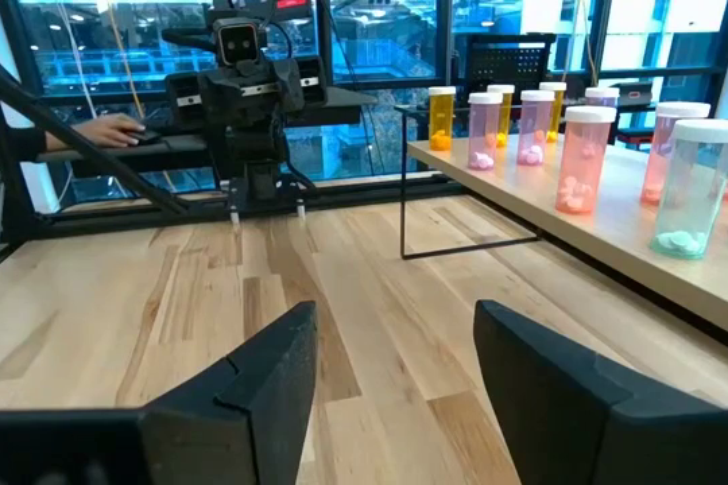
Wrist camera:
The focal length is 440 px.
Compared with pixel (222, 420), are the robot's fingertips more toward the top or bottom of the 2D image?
top
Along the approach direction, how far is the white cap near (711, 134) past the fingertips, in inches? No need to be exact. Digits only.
4
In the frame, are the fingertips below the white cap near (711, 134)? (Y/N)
Y
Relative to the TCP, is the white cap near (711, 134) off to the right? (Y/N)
Y
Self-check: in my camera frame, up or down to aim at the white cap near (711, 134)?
up
